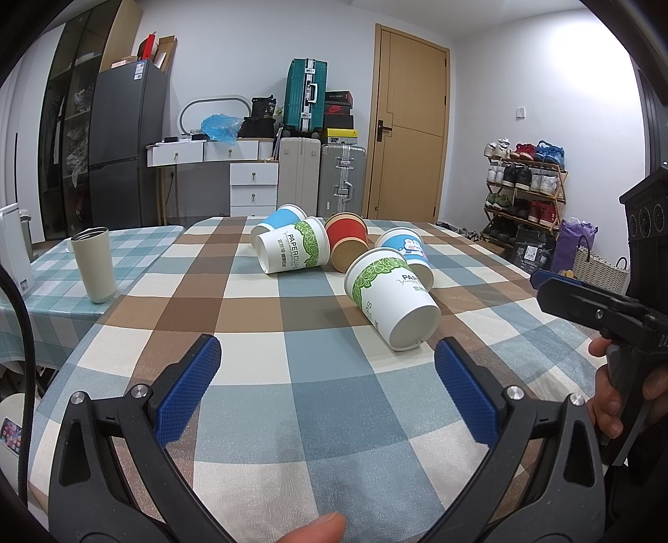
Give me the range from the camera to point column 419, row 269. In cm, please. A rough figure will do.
32 centimeters

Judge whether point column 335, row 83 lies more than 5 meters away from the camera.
nope

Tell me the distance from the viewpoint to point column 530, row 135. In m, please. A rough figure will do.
1.91 meters

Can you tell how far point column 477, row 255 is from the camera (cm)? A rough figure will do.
58 centimeters

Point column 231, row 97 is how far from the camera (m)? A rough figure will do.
2.47 meters

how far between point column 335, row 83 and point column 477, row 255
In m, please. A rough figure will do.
3.23 meters

